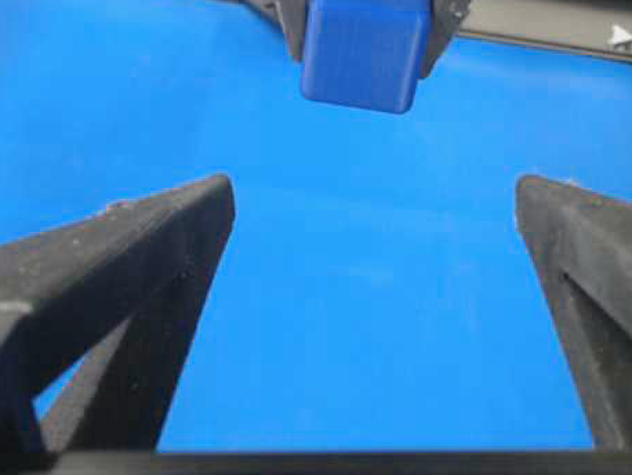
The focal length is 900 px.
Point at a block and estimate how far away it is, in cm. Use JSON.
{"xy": [370, 18], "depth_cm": 26.1}
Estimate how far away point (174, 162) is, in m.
0.59
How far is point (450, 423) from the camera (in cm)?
47.0
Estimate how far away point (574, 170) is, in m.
0.67
